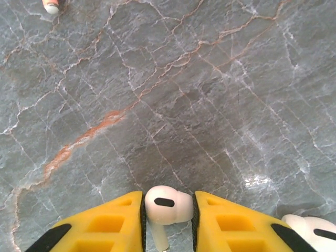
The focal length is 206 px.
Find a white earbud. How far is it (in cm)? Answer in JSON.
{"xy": [166, 202], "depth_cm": 8.6}
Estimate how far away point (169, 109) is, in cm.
9.7
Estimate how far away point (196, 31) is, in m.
0.092
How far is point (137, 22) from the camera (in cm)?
9.5
